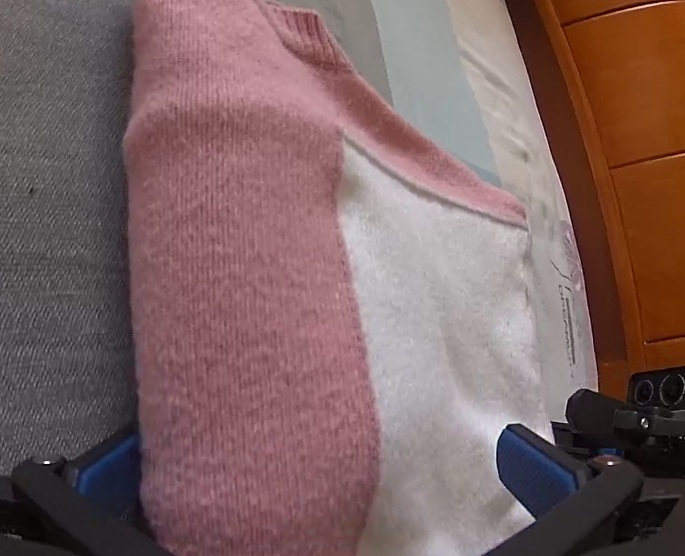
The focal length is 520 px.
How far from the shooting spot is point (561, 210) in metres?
0.66

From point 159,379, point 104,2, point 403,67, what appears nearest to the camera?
point 159,379

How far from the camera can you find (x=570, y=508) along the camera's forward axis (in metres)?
0.08

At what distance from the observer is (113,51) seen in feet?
0.49

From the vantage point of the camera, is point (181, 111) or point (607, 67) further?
point (607, 67)

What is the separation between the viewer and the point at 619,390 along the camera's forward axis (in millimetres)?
656

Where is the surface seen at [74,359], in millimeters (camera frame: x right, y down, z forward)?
(-70, 21, 122)

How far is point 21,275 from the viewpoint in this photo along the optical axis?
114mm

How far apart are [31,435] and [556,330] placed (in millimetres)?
483

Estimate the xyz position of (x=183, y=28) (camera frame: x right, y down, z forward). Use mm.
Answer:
(-40, -64, 118)

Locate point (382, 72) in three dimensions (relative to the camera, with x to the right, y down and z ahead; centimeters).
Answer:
(2.4, -12.5, 30.1)

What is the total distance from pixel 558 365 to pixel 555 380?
2.8 centimetres

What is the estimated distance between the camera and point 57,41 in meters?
0.13

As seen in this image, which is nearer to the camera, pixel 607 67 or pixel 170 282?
pixel 170 282

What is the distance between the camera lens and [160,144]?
0.11 meters

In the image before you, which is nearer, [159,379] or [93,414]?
[159,379]

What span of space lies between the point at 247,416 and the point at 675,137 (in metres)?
0.78

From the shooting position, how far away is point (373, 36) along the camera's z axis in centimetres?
30.6

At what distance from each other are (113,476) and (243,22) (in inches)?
4.73

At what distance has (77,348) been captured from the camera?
0.406ft

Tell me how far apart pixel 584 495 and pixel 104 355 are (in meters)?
0.12

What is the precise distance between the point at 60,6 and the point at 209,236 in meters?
0.10

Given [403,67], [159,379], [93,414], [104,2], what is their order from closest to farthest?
[159,379], [93,414], [104,2], [403,67]
